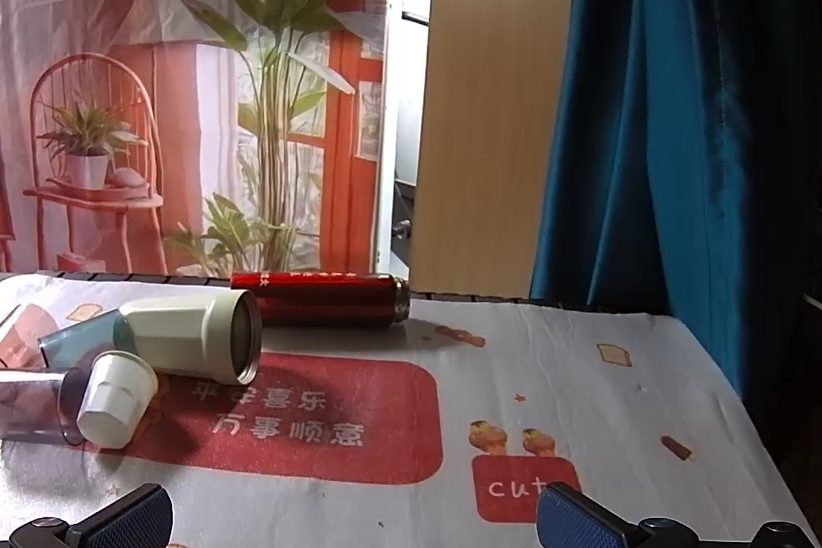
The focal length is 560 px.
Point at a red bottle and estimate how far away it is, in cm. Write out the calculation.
Location: (291, 299)
Edge pixels: (320, 273), (320, 325)
Size in the image = 325 − 273 = 52 px
Real size ≈ 5.8 cm
Depth = focal length × real size ÷ size in the image = 560 × 5.8 ÷ 52 = 62.5 cm
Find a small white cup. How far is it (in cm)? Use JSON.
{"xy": [124, 384], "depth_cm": 44.2}
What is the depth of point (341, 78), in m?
0.921
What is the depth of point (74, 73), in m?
1.038
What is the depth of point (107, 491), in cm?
40.5
